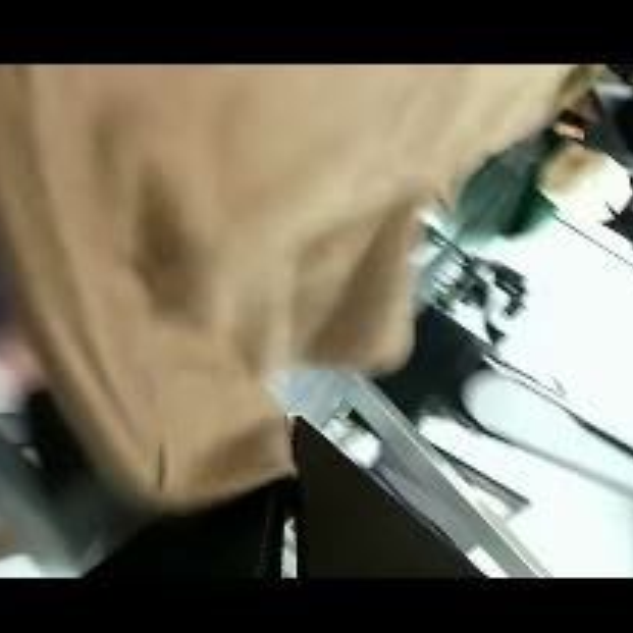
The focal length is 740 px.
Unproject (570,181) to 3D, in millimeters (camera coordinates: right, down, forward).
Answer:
(260, -138, 767)

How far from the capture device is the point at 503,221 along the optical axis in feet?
2.73

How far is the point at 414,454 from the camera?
0.52 metres

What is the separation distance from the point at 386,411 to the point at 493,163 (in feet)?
1.21

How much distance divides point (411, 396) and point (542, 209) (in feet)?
0.90

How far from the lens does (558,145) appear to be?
77.5 centimetres

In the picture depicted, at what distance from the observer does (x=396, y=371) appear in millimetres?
698

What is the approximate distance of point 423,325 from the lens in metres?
0.70

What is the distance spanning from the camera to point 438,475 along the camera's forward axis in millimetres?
518

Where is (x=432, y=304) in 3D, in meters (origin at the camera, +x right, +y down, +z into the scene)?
(0.115, -0.012, 0.732)

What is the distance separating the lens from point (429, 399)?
0.69 meters

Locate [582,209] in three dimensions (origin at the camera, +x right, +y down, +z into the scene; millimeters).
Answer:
(287, -116, 808)

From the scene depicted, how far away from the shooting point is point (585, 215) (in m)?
0.82

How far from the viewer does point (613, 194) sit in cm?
82.5
